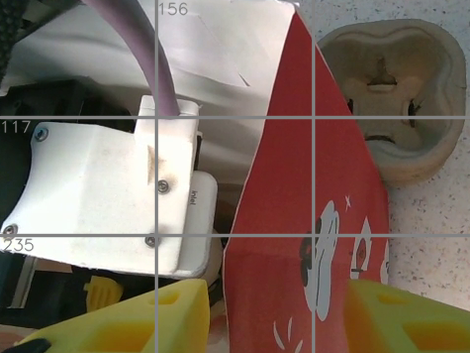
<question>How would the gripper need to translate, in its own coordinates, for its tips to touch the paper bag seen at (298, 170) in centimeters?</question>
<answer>0.6 centimetres to the right, then 2.1 centimetres up, then 2.5 centimetres forward</answer>
